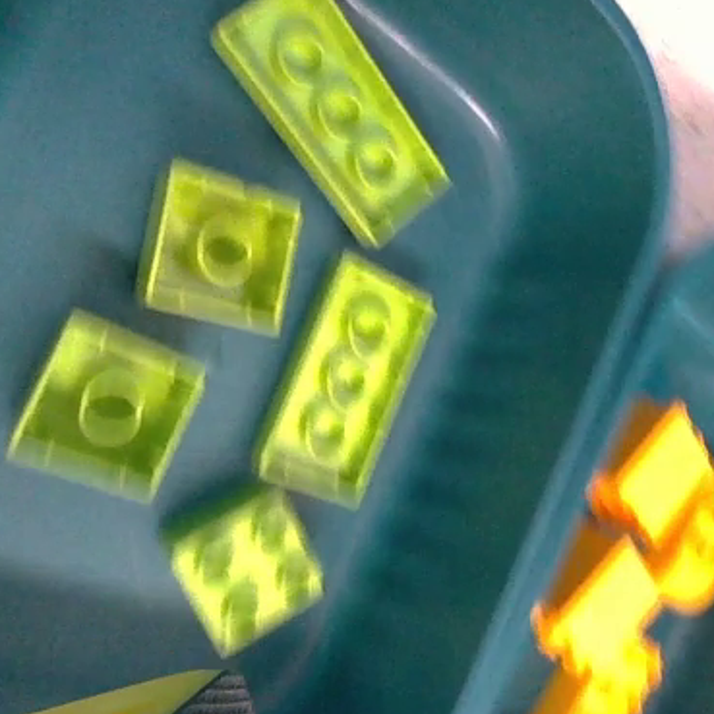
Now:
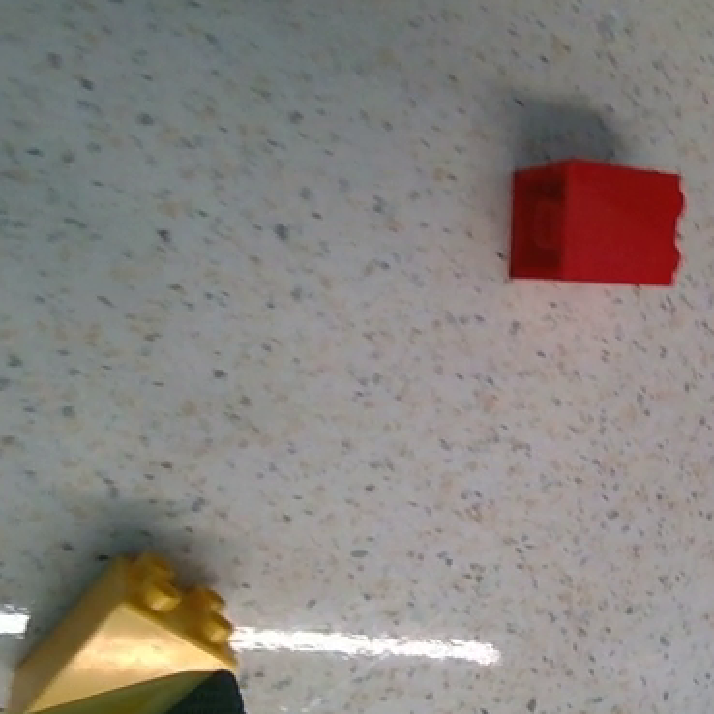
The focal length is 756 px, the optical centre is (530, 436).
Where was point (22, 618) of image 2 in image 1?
out of view
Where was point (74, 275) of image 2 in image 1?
out of view
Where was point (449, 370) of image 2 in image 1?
out of view
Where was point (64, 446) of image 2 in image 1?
out of view
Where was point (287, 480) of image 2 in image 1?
out of view
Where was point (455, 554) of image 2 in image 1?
out of view
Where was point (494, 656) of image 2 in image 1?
out of view
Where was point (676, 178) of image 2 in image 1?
out of view
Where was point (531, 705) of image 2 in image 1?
out of view
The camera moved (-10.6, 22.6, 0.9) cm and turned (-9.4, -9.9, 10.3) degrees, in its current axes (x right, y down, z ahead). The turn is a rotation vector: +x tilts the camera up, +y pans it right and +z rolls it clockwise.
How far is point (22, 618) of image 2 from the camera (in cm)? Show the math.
Match in image 1: out of view, so can't triangulate
Estimated depth ≈ 18.3 cm
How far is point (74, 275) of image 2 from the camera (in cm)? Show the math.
Match in image 1: out of view, so can't triangulate
Estimated depth ≈ 17.4 cm
